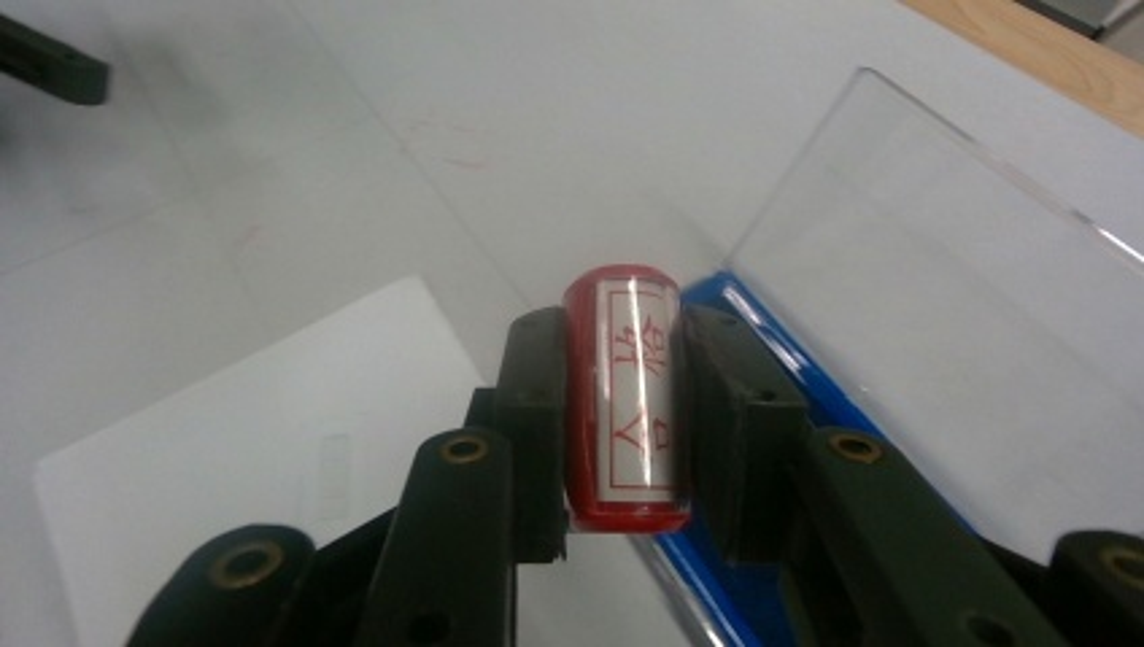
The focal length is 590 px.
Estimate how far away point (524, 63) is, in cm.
31.5
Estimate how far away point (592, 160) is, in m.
0.277
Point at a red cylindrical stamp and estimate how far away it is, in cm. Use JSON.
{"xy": [621, 300], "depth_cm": 9.7}
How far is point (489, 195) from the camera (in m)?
0.266
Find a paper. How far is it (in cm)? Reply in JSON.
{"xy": [279, 443], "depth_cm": 20.4}
